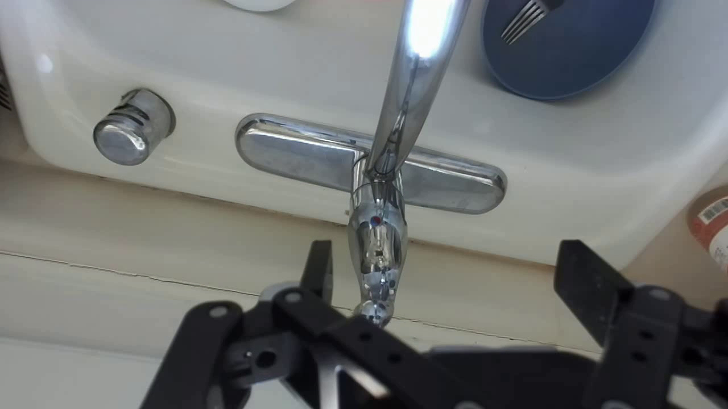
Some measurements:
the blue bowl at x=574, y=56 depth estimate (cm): 48.9
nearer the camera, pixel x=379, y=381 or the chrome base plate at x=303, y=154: pixel x=379, y=381
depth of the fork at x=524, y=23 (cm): 48.1
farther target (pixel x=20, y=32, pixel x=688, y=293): pixel x=688, y=293
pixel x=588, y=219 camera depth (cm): 41.9
